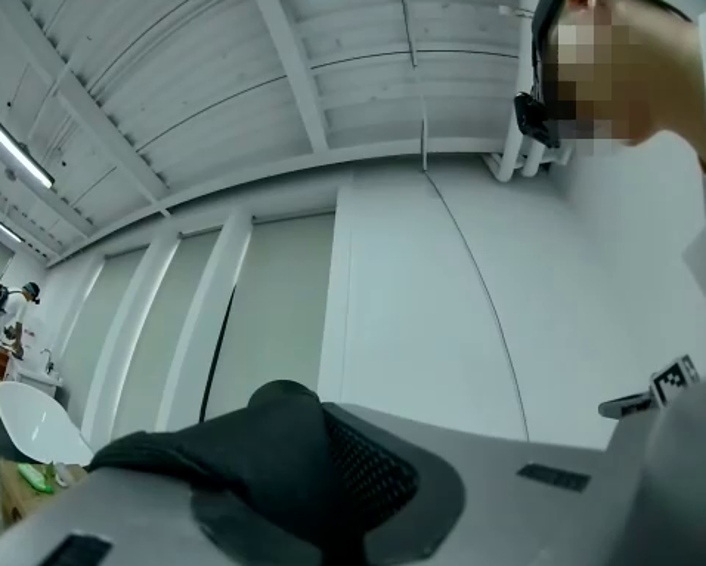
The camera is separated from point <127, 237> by 187.4 cm.
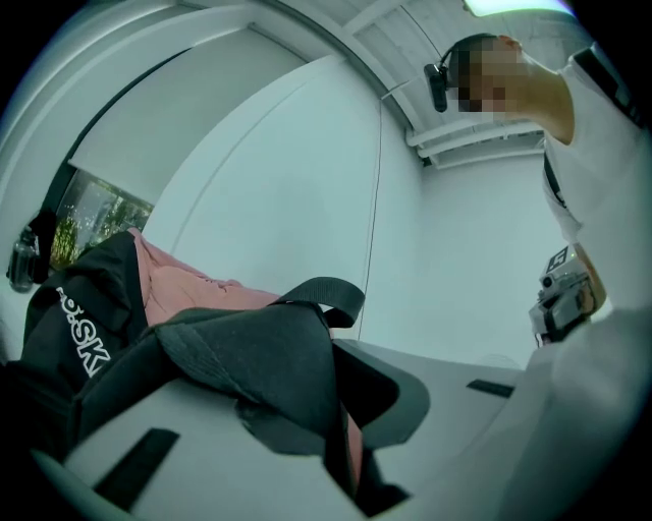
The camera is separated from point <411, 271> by 111.4 cm.
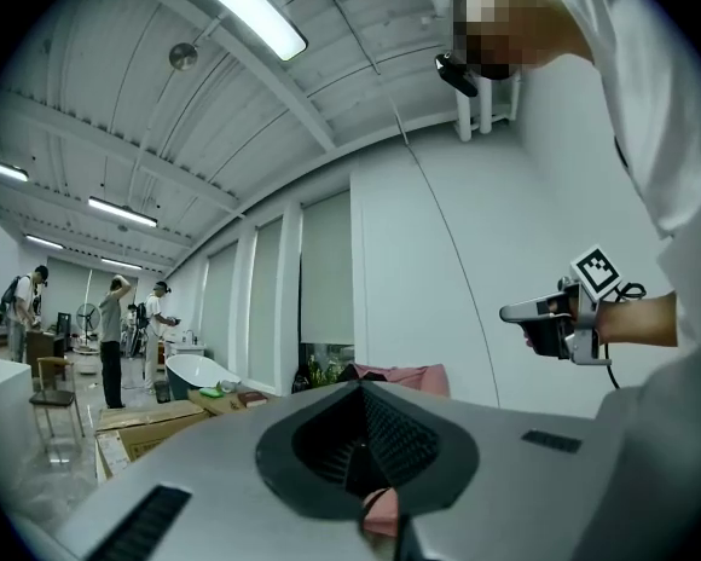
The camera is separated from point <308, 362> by 189.9 cm.
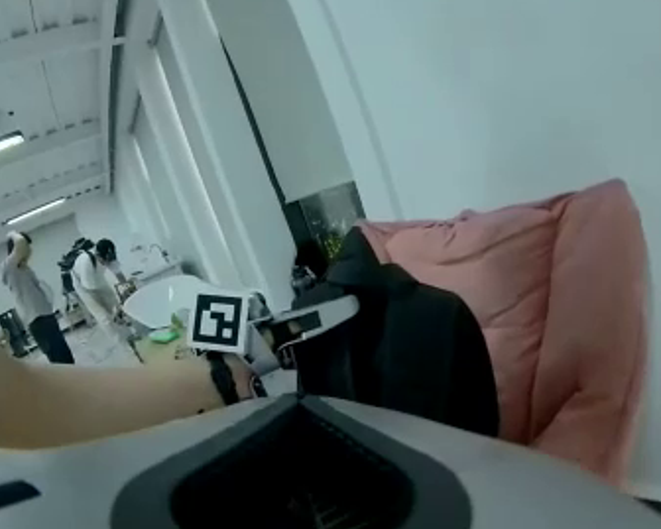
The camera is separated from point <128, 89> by 231.3 cm.
